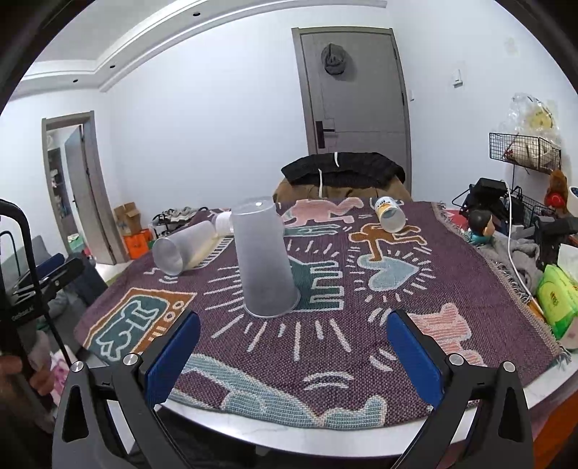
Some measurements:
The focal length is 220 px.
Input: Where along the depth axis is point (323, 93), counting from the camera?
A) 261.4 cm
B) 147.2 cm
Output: B) 147.2 cm
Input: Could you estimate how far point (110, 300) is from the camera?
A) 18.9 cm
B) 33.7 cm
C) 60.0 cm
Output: B) 33.7 cm
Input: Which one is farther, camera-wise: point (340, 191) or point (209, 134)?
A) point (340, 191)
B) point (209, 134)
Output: B) point (209, 134)
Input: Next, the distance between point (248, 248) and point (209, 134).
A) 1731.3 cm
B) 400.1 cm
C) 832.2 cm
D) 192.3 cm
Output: D) 192.3 cm
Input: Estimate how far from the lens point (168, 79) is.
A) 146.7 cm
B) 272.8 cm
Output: A) 146.7 cm
